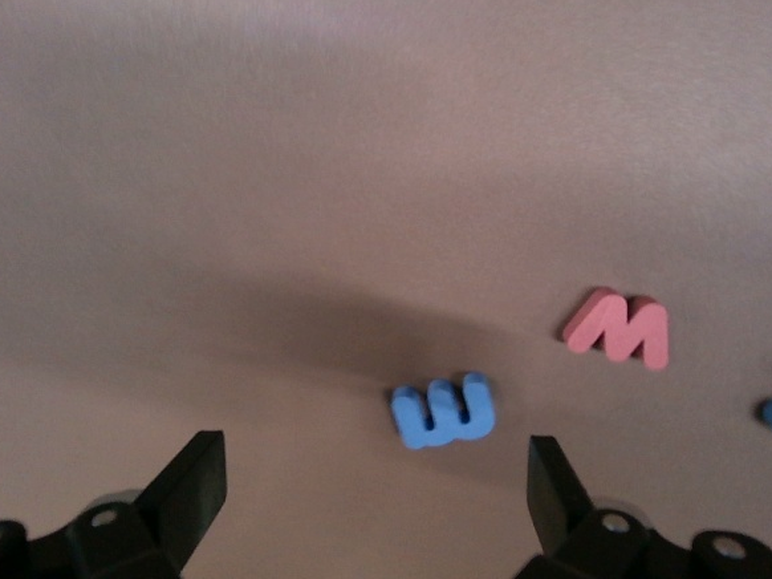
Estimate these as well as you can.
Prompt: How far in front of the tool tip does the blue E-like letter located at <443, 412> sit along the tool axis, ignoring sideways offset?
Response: Roughly 3.0 centimeters.

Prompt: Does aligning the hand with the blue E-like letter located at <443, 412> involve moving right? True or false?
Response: True.

